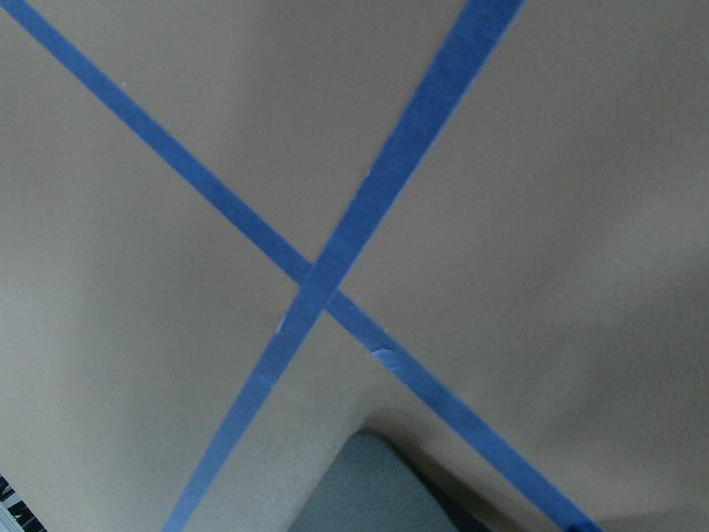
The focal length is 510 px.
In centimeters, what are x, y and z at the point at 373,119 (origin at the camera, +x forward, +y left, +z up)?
(12.9, -0.5, 3.7)

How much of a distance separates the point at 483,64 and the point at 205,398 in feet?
0.567

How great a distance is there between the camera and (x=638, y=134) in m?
0.100

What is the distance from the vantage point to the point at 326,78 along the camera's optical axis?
132 millimetres

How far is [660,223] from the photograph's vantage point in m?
0.104

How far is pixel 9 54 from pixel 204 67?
11.0cm

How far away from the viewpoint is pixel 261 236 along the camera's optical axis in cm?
16.4

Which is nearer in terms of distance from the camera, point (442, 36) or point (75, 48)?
point (442, 36)

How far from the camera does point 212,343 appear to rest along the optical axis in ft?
0.658

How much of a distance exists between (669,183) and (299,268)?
0.101 metres

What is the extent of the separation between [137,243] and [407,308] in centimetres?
11.8

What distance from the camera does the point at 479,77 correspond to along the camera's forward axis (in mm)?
112

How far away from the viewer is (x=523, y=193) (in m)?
0.116

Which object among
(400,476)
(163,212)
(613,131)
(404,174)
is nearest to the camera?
(613,131)

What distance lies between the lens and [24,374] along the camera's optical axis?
319 mm

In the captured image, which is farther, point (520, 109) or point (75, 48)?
point (75, 48)

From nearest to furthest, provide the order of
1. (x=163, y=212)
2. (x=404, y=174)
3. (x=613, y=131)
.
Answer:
1. (x=613, y=131)
2. (x=404, y=174)
3. (x=163, y=212)

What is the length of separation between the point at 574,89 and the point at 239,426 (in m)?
0.175

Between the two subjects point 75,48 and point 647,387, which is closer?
point 647,387

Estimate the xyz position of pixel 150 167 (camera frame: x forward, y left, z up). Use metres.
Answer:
(0.182, 0.073, 0.034)

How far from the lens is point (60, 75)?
0.191 m

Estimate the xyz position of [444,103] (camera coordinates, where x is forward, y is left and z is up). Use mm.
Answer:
(118, -21, 37)

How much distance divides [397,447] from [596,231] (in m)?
0.095
